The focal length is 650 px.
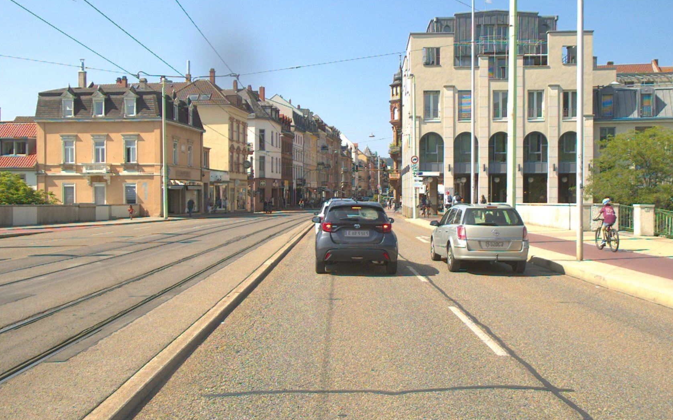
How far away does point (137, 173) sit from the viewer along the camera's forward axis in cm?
5640

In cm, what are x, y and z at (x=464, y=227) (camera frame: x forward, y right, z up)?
(1350, 269, -34)

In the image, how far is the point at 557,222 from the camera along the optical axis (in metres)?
29.7

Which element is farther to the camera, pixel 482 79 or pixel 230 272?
pixel 482 79

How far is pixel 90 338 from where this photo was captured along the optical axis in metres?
6.94

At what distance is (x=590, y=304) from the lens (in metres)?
9.74

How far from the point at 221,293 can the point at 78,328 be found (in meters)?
2.87

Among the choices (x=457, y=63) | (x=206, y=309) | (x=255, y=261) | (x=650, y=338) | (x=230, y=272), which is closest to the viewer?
(x=650, y=338)

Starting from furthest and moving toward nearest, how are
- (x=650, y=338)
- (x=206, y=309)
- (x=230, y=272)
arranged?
(x=230, y=272)
(x=206, y=309)
(x=650, y=338)

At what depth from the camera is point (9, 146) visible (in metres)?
59.9

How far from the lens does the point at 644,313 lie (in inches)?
352

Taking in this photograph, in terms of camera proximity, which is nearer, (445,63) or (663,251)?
(663,251)

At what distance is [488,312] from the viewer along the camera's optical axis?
29.5 feet

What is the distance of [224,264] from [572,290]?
762cm

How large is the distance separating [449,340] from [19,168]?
58343mm

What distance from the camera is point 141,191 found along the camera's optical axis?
56.5m

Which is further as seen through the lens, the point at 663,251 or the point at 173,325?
the point at 663,251

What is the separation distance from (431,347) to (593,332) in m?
2.16

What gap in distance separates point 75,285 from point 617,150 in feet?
142

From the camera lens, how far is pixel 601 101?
5384cm

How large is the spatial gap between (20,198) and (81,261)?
34039mm

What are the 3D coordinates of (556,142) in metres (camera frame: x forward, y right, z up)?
(52.92, 18.14, 5.27)

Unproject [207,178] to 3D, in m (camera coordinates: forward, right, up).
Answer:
(68.38, -13.55, 3.18)
